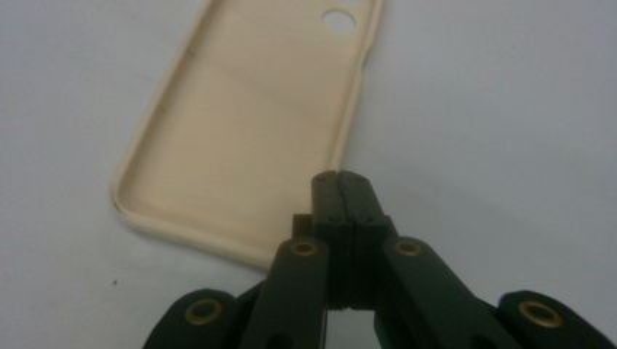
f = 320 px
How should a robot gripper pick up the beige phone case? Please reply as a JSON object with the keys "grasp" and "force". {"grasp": "pinch one of the raised side walls", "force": "gentle, to avoid bending the case"}
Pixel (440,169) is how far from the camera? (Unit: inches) 5.5
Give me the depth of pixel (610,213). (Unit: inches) 5.4
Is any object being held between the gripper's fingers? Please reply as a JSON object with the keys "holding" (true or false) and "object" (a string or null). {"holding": false, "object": null}
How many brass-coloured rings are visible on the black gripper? Four brass-coloured rings are visible on the gripper.
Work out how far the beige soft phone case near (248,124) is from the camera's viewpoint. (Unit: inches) 5.4
